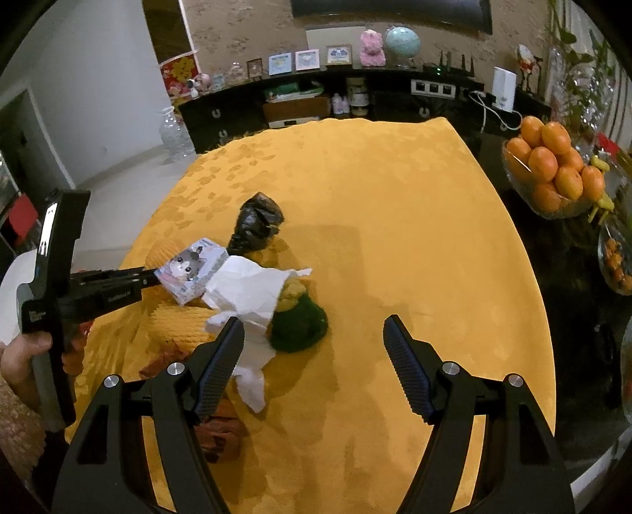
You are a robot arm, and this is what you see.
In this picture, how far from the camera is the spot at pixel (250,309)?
13.1 cm
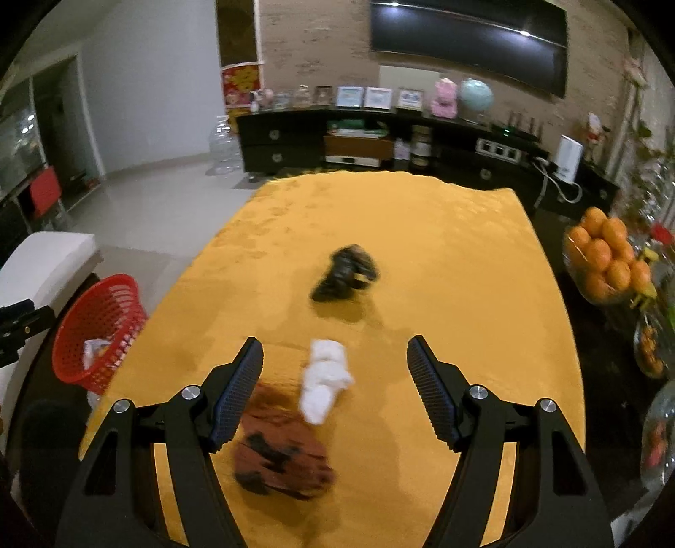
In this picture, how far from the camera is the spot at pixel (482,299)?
28.6 cm
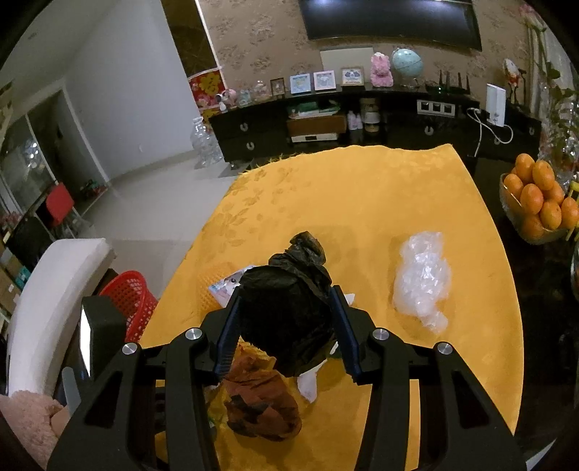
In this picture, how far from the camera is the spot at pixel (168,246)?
110.1 cm
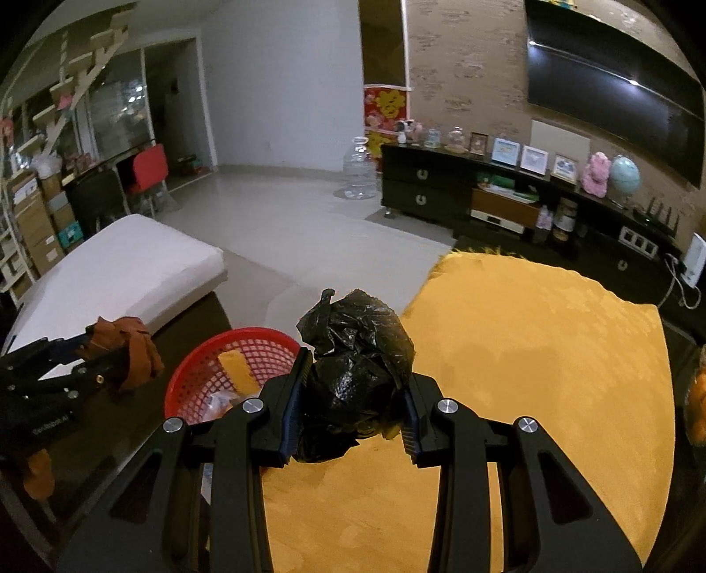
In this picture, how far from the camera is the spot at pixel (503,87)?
102.8 cm
